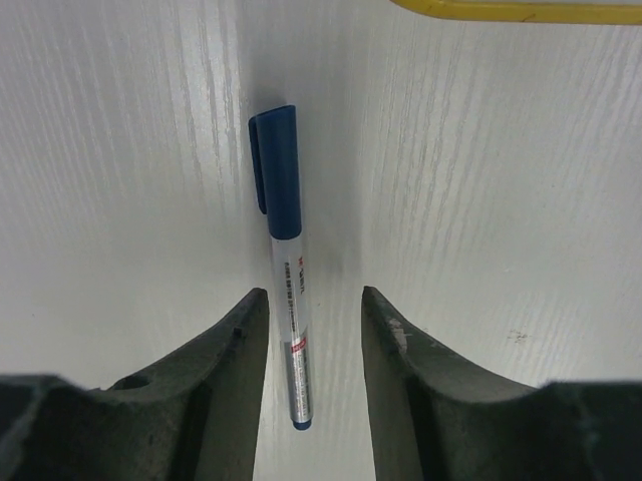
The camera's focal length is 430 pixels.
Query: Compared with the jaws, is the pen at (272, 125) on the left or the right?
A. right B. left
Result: B. left
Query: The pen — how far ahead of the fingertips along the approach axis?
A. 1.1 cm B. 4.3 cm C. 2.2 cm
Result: C. 2.2 cm
